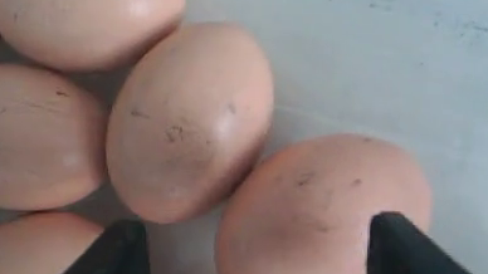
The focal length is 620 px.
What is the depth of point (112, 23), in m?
0.164
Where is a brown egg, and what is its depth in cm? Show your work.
Pixel: (194, 107)
Edge pixels: (125, 201), (254, 40)
Size in pixels = sqrt((254 - 125)**2 + (201 - 40)**2) = 206 px
True size ~ 5.4 cm
Depth = focal length * true size / size in pixels = 620 * 5.4 / 206 = 16.3 cm
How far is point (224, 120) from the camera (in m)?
0.153
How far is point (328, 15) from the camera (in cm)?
19.5
